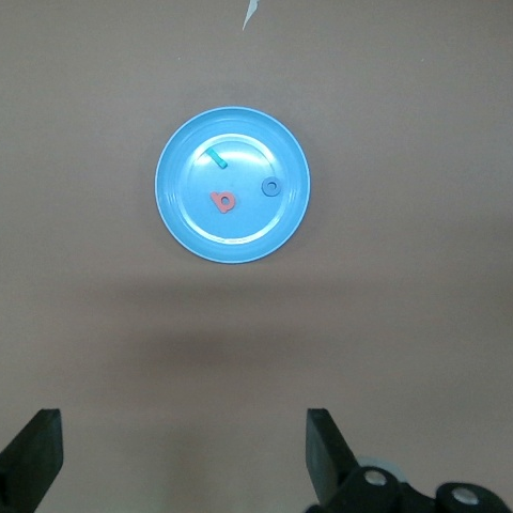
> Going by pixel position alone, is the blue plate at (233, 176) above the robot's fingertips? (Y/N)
Y
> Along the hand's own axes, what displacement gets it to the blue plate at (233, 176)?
right 3.8 cm, up 13.9 cm, forward 39.4 cm
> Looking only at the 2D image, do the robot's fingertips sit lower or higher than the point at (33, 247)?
lower
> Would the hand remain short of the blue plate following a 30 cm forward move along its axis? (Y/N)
Y
